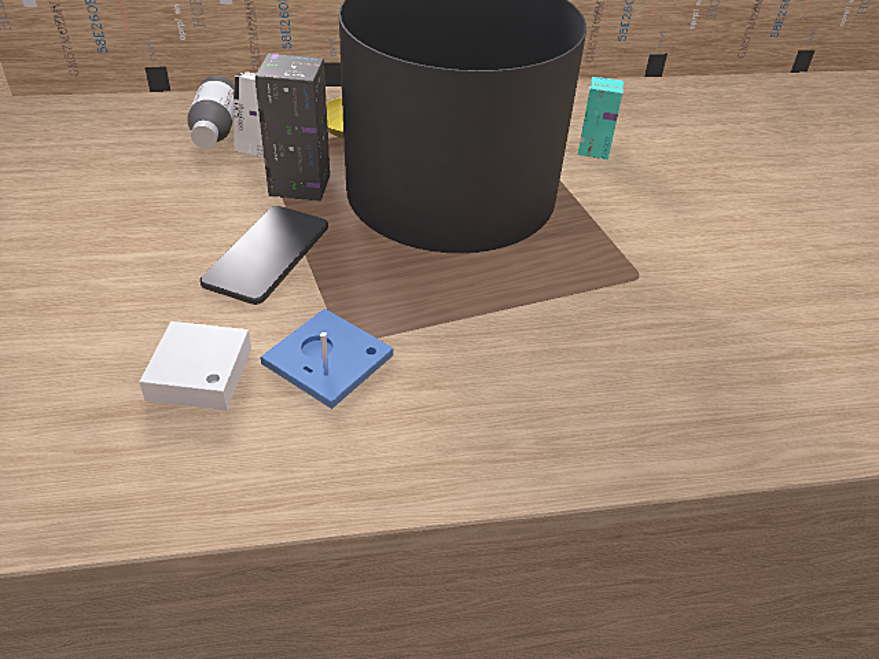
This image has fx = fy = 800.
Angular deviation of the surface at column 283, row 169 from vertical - 0 degrees
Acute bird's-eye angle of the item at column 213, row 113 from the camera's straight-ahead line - 4 degrees
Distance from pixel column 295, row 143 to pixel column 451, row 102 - 0.208 metres
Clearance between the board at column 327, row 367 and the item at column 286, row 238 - 0.057 metres
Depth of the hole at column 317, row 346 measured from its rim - 0.006 metres
